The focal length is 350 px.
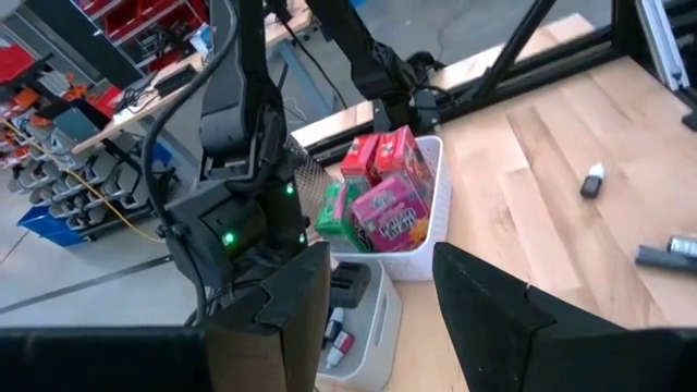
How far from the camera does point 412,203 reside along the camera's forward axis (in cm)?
41.6

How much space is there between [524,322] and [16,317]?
13.399ft

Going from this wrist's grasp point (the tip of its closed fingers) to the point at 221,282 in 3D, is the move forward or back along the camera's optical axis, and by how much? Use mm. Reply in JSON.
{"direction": "forward", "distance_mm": 170}

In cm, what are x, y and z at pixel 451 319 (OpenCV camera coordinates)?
(2.6, 3.1, 9.1)

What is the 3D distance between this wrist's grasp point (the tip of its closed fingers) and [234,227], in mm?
202

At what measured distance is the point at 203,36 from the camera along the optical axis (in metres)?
2.133

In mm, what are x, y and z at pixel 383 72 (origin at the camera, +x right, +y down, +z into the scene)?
(51, -201, 558)

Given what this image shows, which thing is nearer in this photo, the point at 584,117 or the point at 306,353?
the point at 306,353

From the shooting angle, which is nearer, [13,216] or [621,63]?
[621,63]

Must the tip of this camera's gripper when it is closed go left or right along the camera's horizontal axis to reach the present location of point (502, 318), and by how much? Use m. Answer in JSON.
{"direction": "right", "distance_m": 0.018}

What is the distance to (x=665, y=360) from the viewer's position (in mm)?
36

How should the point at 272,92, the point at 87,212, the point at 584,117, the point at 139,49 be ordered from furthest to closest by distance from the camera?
the point at 139,49 > the point at 87,212 > the point at 584,117 > the point at 272,92

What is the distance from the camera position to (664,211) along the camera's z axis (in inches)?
15.14

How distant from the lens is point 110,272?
2.706 meters

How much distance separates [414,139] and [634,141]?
0.932ft

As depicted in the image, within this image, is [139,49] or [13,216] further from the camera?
[139,49]

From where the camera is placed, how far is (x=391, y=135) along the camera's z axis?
1.632 feet

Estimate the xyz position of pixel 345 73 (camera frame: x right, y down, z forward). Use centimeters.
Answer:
(-4.9, -108.7, 304.5)

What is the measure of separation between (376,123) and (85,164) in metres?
2.752

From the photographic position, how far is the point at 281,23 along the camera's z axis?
6.023 feet

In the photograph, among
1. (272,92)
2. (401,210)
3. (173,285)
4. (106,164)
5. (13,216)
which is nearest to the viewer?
(272,92)

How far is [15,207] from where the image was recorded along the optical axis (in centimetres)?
412.7

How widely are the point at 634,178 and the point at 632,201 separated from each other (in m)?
0.037

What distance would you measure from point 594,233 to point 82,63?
597.2 cm

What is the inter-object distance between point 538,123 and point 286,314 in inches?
23.26

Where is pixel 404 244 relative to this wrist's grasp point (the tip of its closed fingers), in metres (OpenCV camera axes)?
(0.056, 0.038, 0.332)

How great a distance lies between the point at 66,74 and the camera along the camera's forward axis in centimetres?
254.3
